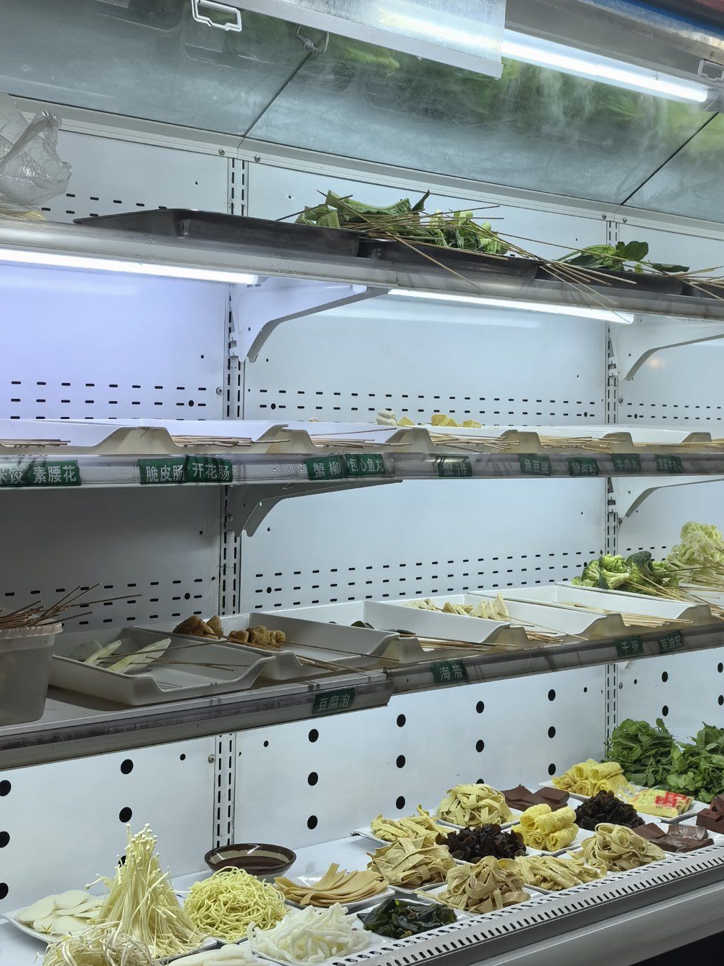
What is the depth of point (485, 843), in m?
2.418
